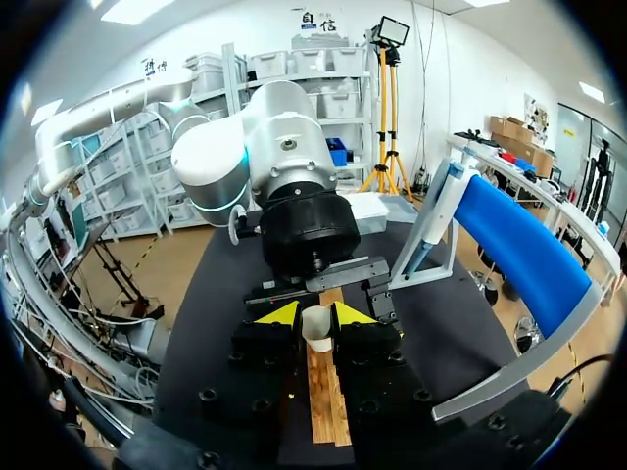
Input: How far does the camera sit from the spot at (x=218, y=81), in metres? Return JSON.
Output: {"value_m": 1.41}
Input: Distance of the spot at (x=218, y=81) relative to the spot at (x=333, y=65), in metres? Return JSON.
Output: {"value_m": 1.06}
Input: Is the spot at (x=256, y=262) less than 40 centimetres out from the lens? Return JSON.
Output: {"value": false}
